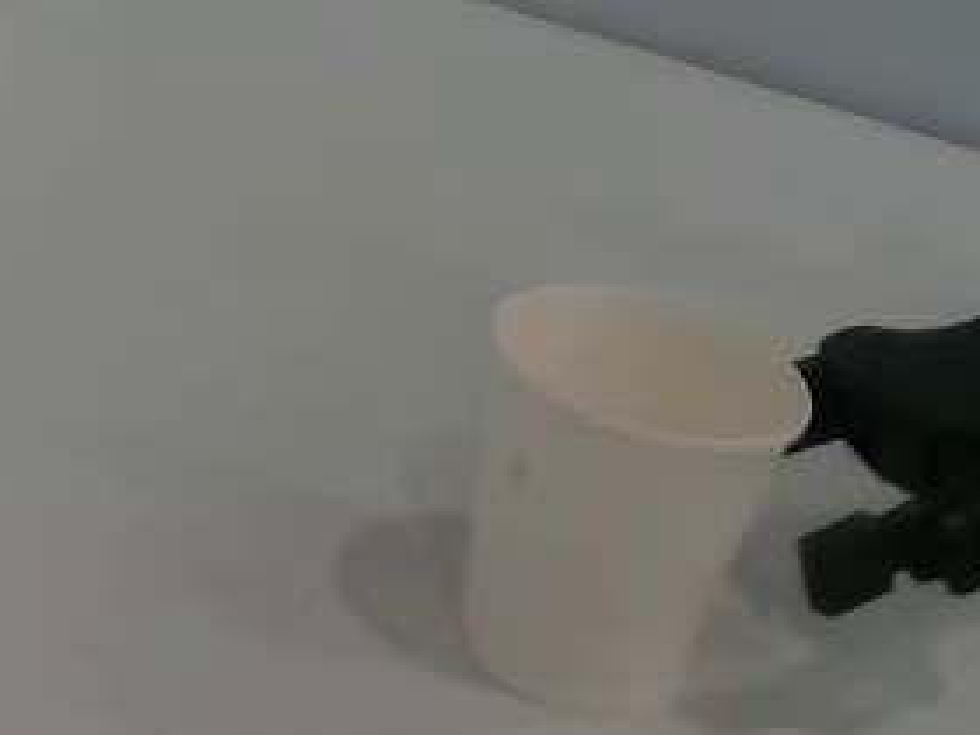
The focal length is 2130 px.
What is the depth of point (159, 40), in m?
0.818
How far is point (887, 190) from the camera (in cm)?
83.2
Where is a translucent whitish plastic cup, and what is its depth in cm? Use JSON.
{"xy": [645, 456], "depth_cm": 45.2}
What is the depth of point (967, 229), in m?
0.812
